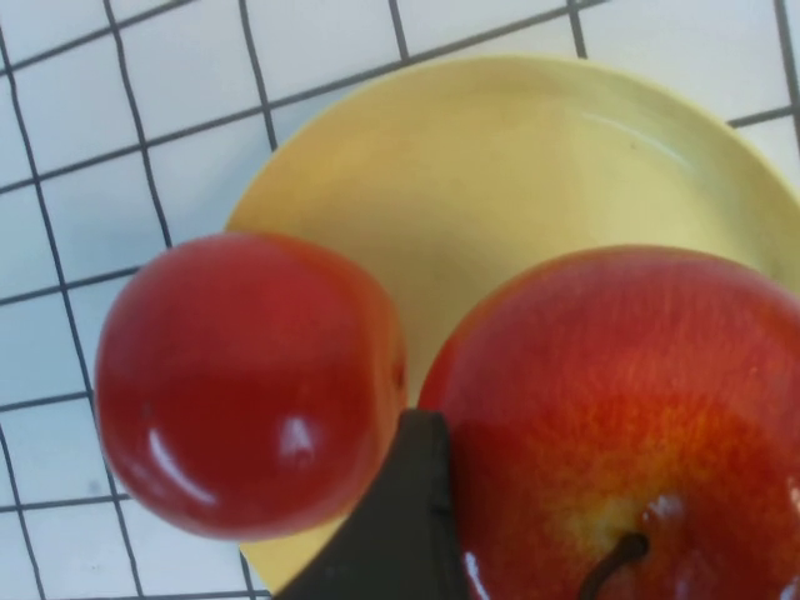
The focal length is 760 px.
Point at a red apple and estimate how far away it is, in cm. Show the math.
Position in the image: (251, 386)
Edges: (96, 386), (404, 386)
Apparent size = 404 - 96 = 308 px
Physical size ≈ 7.3 cm
Distance = focal length * physical size / apparent size = 760 * 7.3 / 308 = 18.0 cm
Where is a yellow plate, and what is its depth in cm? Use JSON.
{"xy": [459, 174], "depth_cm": 21.9}
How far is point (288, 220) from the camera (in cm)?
23.3
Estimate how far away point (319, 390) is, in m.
0.163
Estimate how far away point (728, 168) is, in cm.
19.1
